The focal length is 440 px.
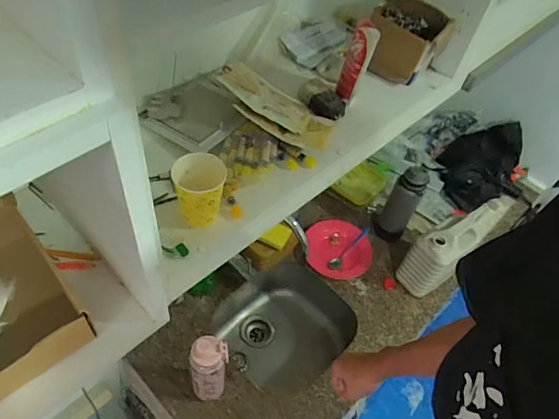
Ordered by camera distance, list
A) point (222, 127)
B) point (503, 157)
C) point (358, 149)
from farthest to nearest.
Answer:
point (503, 157) > point (358, 149) > point (222, 127)

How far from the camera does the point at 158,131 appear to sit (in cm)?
72.5

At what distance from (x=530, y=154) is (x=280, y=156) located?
4.597 feet

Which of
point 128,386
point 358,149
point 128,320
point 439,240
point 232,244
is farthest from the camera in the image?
point 128,386

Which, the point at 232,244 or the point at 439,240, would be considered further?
the point at 439,240

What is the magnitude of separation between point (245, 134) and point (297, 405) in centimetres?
76.7

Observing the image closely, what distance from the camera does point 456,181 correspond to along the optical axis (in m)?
1.665

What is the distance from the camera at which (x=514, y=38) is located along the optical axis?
1.119 metres

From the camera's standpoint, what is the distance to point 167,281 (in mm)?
582

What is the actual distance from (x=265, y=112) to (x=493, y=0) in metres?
0.499

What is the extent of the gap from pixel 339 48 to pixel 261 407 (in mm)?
887

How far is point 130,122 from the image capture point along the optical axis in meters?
0.341

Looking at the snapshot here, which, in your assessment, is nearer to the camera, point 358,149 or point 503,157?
point 358,149

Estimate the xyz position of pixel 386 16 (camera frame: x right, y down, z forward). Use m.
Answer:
(0.211, -0.385, 0.912)

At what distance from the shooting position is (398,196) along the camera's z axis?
152.3 centimetres

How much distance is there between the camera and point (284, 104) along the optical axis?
78.2cm

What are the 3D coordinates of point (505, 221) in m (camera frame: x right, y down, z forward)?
(0.822, 0.047, 1.665)

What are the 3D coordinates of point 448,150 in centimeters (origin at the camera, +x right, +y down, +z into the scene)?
(66.7, -23.4, 181.0)

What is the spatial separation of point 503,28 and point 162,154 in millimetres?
814

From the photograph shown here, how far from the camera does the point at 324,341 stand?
1.552 metres

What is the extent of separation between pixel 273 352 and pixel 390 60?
3.328ft

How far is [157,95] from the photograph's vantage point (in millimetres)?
768
